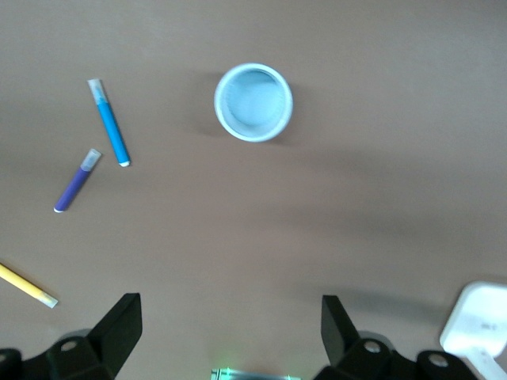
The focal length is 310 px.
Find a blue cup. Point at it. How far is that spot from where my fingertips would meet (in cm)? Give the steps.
Where the fingertips would meet: at (235, 302), depth ≈ 16.4 cm
Blue cup: at (252, 94), depth ≈ 44.8 cm
Forward = object depth − fingertip depth = 44.8 − 16.4 = 28.4 cm
Right of the fingertips ≈ 0.6 cm
Down from the fingertips ≈ -20.1 cm
Total distance = √(forward² + right² + down²) = √(28.4² + 0.6² + (-20.1)²) = 34.8 cm
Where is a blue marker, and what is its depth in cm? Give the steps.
Position in the image: (104, 108)
Edges: (93, 79), (126, 166)
Apparent size = √((126 − 93)² + (166 − 79)²) = 93 px
True size ≈ 13.5 cm
Distance from the camera = focal length × true size ÷ apparent size = 310 × 13.5 ÷ 93 = 45.0 cm
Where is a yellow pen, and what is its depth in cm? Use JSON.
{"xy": [8, 275], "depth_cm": 55.9}
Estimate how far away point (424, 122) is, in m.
0.465
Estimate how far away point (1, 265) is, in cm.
55.8
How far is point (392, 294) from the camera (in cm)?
57.6
